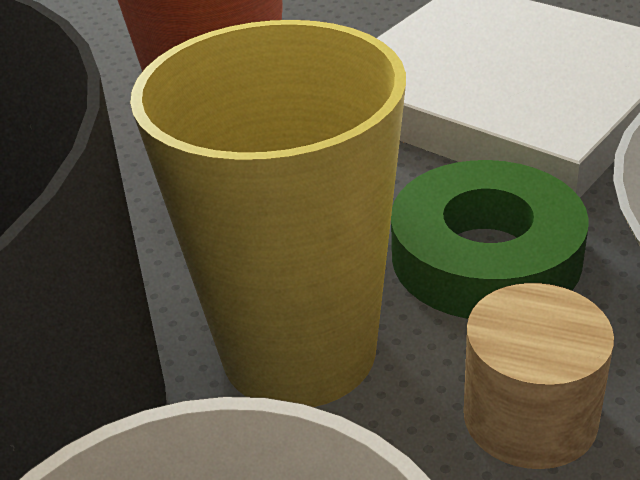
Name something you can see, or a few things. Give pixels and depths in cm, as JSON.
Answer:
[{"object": "cup", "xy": [280, 211], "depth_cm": 23.8}, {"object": "cylinder", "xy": [536, 374], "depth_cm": 25.5}]

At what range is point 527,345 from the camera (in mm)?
264

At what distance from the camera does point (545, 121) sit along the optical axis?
0.381 meters

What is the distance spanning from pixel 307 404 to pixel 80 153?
0.123m

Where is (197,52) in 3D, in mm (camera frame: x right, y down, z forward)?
(-36, -55, 277)

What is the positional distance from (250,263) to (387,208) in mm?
42

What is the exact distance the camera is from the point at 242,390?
303 mm

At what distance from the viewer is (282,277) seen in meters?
0.255

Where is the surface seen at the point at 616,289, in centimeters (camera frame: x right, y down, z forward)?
(10.4, 1.7, 33.1)

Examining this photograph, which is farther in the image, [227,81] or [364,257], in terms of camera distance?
[227,81]

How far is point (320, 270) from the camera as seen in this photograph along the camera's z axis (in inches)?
10.09

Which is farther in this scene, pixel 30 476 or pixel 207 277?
pixel 207 277

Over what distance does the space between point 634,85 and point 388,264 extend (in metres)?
0.139

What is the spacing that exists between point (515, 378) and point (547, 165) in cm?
13.6

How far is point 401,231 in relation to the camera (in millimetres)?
334

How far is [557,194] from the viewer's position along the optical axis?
1.132ft

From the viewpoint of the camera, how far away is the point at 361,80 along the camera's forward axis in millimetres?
277

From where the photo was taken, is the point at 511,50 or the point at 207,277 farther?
the point at 511,50
